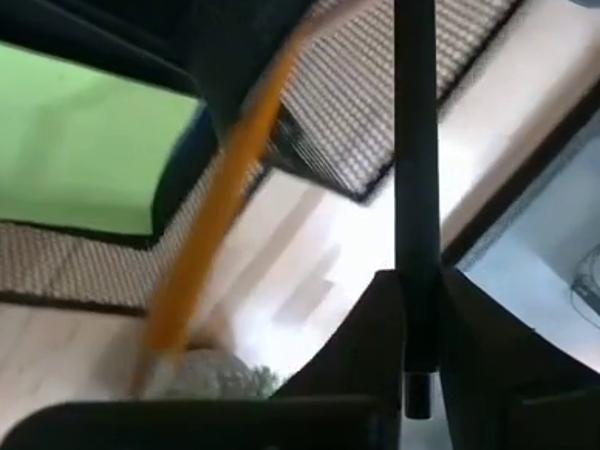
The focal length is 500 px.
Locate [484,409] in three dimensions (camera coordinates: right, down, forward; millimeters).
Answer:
(24, 23, 62)

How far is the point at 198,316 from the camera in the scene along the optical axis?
1.036 feet

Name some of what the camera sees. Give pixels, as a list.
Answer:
- orange pencil (223, 181)

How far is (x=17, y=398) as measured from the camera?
0.306 m

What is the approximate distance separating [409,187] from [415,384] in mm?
39

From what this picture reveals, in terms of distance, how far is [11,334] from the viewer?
273mm

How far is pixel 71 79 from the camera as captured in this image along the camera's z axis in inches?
7.31

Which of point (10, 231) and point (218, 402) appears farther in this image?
point (10, 231)

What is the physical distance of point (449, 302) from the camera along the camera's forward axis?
86 millimetres

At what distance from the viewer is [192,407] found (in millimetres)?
38

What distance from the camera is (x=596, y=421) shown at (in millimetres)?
37

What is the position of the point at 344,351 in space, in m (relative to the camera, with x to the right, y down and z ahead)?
(0.006, 0.018, 0.071)

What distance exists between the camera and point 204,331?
0.328 m

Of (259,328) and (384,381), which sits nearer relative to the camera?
(384,381)

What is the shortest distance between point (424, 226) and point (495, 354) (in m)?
0.039

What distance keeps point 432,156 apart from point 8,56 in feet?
0.480

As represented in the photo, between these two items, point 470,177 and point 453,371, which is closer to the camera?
point 453,371

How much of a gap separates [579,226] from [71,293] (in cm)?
250.4
